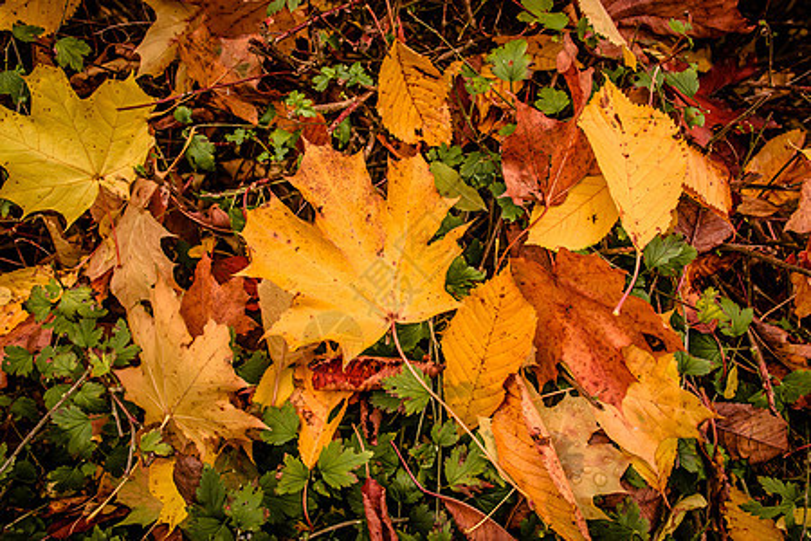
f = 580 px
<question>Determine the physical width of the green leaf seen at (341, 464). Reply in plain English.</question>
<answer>About 1.2 in, judging by the image.</answer>
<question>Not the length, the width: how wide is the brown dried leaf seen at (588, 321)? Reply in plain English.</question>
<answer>Best guess: 3.5 in.</answer>
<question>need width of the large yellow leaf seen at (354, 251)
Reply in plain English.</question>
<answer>Maybe 4.5 in.</answer>
